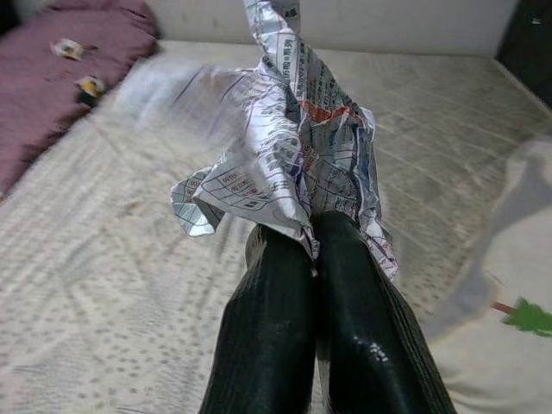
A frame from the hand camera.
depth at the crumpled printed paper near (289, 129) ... 97 mm
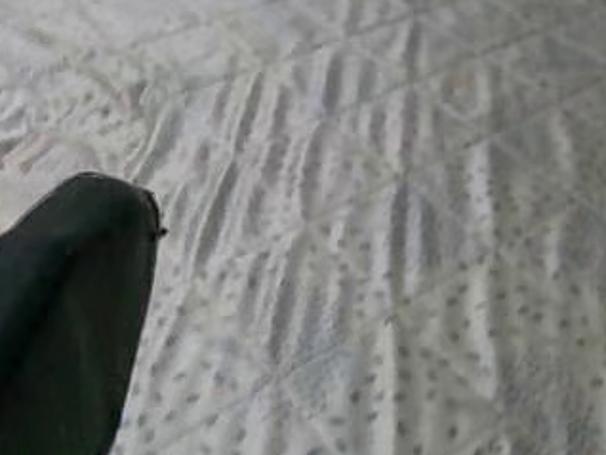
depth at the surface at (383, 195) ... 599 mm
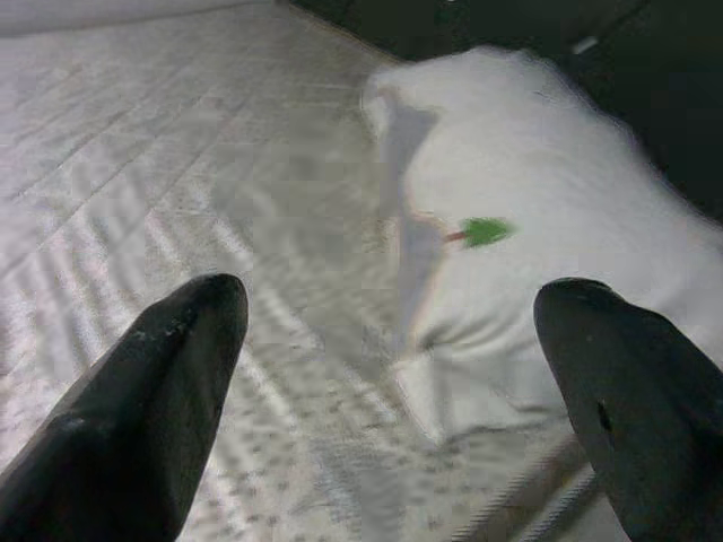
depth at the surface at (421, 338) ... 398 mm
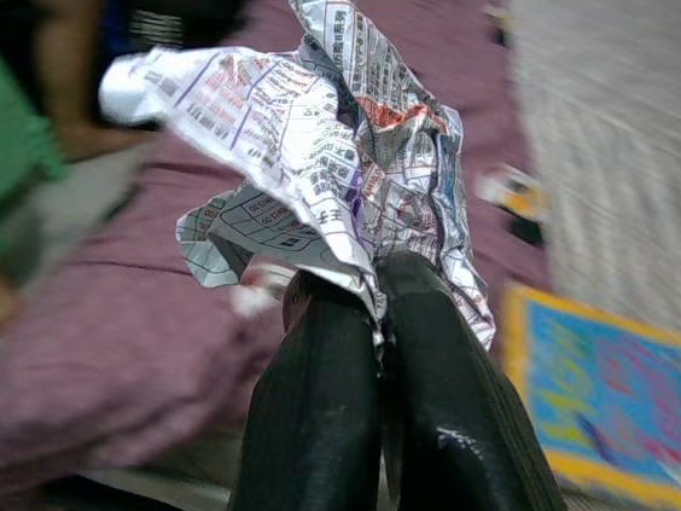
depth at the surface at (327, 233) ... 76 mm
